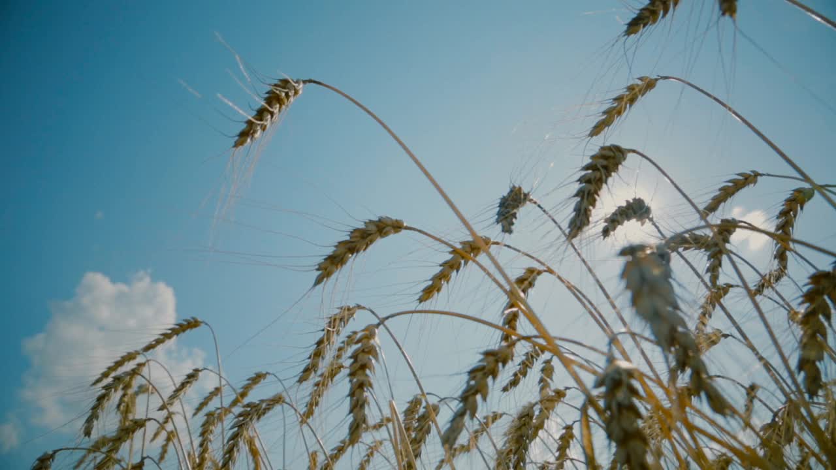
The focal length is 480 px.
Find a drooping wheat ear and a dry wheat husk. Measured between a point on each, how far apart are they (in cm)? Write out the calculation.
Drooping wheat ear: pixel (667, 317), depth ≈ 19.7 cm
Dry wheat husk: pixel (594, 185), depth ≈ 39.9 cm
Offset in the image plane ≈ 8.7 cm
Depth offset = 39.9 - 19.7 = 20.2 cm
Straight-line distance = √(offset in the image plane² + depth offset²) = √(8.7² + 20.2²) = 22.0 cm
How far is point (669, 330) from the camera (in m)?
0.196
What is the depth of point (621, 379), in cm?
19.7
